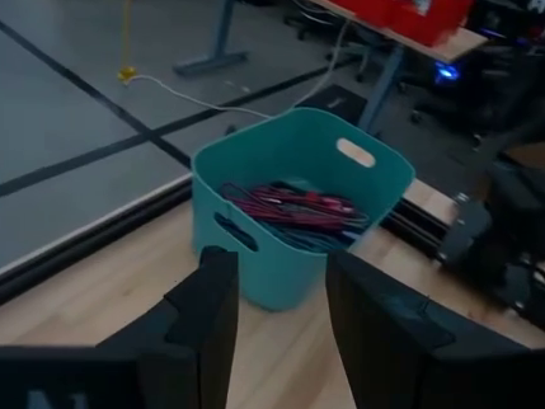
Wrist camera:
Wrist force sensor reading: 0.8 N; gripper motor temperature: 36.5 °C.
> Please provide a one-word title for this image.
Workspace
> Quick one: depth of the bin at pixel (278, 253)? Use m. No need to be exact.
0.4 m
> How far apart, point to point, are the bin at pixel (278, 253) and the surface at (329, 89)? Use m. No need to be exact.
2.7 m
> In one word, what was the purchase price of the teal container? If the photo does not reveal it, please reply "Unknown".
Unknown
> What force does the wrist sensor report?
The wrist sensor reports a force of 0.8 N.
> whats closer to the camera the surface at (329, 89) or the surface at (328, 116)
The surface at (328, 116)
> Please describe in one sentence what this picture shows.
A teal container holding a bundle of red and dark cables stands on a light wooden surface in front of a dark gripper, with a grey floor and furniture in the background.
